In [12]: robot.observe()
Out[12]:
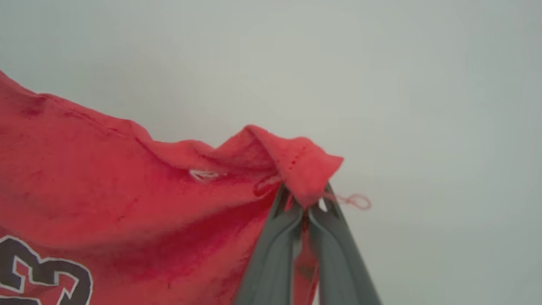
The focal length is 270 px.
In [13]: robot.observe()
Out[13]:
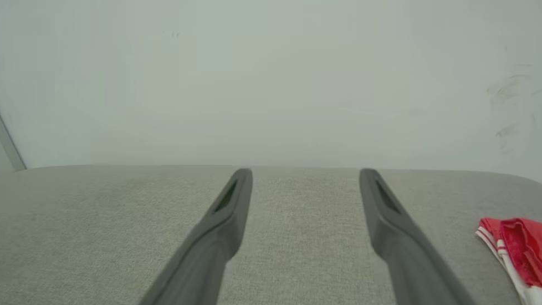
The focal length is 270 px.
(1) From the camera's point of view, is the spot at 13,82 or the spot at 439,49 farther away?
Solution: the spot at 13,82
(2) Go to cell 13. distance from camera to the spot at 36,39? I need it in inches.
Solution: approx. 30.3 in
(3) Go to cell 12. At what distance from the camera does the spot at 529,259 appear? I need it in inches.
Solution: approx. 11.7 in
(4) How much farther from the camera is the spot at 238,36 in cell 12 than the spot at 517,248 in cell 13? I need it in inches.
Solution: 4.3 in
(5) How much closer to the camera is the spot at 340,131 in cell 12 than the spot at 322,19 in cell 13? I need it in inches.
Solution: 9.2 in
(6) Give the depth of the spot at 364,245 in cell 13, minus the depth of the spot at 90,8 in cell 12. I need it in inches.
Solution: -4.6 in
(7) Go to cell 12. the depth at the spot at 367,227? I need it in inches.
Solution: approx. 14.1 in
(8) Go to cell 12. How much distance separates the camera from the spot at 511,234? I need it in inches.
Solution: approx. 11.6 in
